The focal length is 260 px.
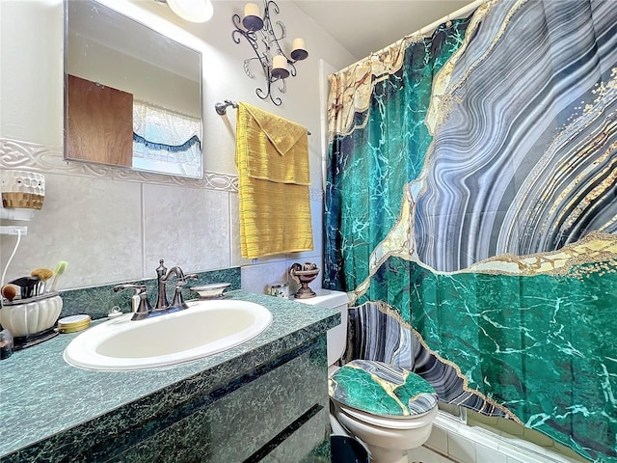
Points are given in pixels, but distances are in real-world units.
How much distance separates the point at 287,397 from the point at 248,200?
0.78m

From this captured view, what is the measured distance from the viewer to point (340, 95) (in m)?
1.62

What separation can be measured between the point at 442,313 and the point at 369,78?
1.32m

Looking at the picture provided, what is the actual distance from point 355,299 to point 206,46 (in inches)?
56.7

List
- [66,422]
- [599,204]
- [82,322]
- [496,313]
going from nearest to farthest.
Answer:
[66,422] → [82,322] → [599,204] → [496,313]

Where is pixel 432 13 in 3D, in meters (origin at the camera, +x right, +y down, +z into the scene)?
(0.74, -1.30, 1.52)

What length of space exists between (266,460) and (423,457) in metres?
1.15

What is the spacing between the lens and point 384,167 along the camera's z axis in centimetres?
140

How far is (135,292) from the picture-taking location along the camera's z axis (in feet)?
2.78

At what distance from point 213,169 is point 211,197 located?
12 centimetres

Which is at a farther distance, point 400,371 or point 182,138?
point 400,371

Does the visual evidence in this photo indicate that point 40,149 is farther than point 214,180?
No

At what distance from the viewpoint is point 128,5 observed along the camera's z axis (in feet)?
2.89

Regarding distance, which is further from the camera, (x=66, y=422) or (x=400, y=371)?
(x=400, y=371)

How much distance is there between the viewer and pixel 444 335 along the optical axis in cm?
119

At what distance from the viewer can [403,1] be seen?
1438mm

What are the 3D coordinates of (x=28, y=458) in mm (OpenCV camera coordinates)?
(-320, 259, 292)

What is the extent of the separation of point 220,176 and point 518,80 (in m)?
1.30

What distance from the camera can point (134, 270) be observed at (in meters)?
0.85

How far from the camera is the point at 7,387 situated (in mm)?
430

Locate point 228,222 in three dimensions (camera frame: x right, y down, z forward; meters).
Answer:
(-0.35, -0.04, 1.13)

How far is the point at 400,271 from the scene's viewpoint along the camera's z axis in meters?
1.32

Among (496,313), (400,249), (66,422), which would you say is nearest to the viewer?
(66,422)
